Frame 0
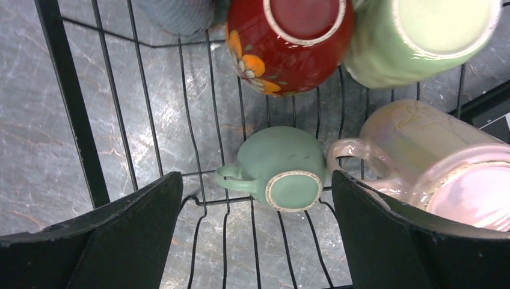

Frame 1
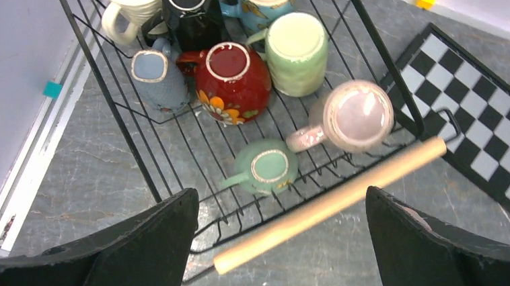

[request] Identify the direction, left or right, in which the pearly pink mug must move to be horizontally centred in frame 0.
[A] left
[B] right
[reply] [A] left
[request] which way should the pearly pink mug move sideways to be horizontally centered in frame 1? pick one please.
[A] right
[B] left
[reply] [B] left
